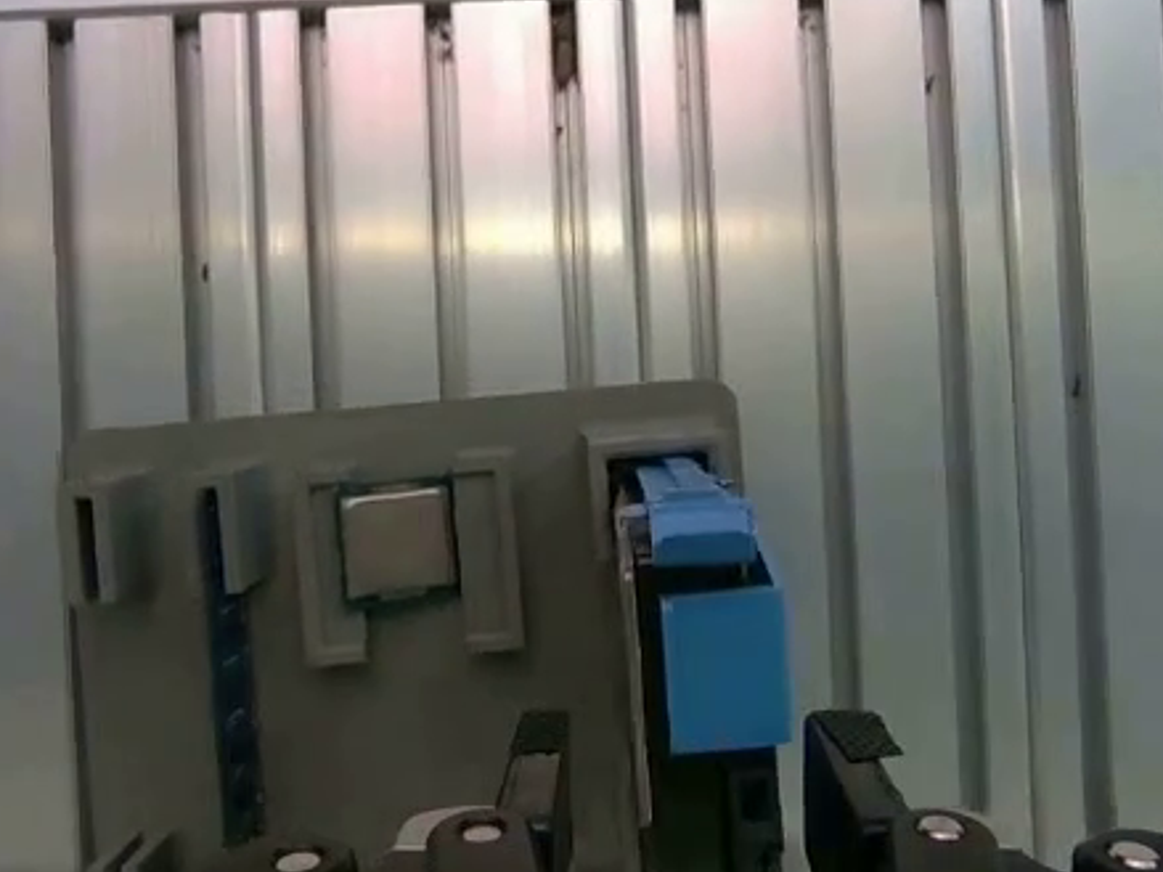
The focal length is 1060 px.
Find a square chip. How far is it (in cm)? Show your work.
Location: (396, 542)
Edge pixels: (392, 486), (400, 597)
Size in the image = √((400 − 392)² + (597 − 486)²) = 111 px
Physical size ≈ 3.3 cm
Depth = focal length × physical size ÷ size in the image = 1060 × 3.3 ÷ 111 = 31.5 cm
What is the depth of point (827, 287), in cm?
33.9
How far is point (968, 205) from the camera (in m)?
0.338
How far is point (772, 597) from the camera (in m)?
0.173
